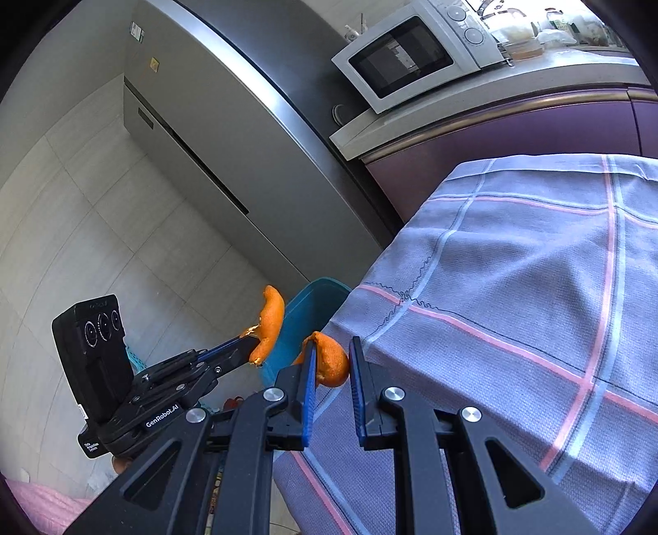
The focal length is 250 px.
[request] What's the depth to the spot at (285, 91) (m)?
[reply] 0.530 m
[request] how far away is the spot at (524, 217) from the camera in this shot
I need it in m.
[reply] 0.176 m
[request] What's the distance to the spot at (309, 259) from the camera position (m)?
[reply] 1.019 m
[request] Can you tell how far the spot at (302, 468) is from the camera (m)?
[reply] 0.163 m
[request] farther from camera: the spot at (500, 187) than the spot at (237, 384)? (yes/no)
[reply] no
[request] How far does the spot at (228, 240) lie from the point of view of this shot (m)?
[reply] 1.356 m
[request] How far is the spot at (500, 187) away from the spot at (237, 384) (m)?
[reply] 1.592 m
